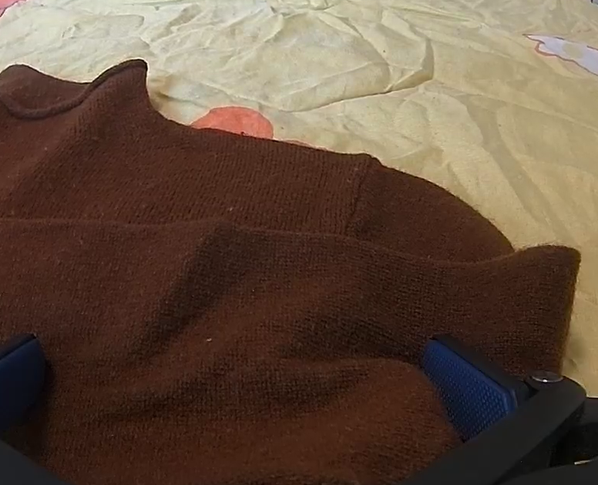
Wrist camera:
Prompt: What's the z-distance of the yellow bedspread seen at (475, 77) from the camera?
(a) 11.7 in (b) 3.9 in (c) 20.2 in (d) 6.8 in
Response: (a)

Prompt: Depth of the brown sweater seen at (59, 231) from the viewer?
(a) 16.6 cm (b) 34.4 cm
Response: (a)

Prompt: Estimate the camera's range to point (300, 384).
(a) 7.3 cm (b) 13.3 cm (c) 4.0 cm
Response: (b)

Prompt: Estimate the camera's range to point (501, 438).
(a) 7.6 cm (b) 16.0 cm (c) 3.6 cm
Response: (a)

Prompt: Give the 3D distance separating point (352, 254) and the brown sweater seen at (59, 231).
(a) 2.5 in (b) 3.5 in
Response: (b)

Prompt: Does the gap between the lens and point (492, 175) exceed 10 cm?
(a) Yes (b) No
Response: (a)

